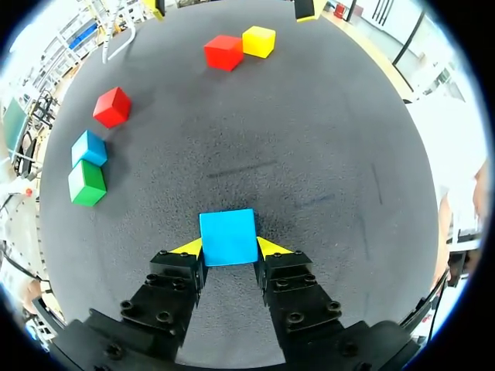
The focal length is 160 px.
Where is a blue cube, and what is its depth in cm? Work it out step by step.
Pixel: (227, 232)
Opposite edges: (201, 240), (256, 235)
Size in pixels = sqrt((256 - 201)**2 + (240 - 235)**2) = 55 px
Actual size ~ 3.0 cm
Depth = focal length * actual size / size in pixels = 160 * 3.0 / 55 = 8.7 cm
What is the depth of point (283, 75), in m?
0.143
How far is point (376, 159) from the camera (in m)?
0.118
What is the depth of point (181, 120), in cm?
13.3
